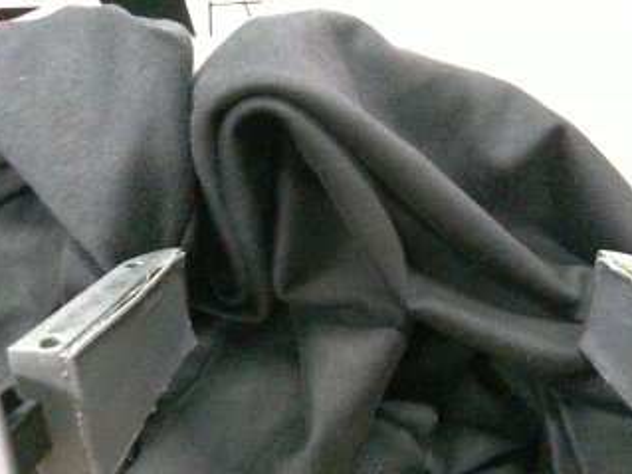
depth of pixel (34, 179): 0.085 metres
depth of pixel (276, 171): 0.098 metres
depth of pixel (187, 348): 0.090 metres
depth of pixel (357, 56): 0.107 metres
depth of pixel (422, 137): 0.111 metres
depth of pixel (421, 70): 0.110 metres
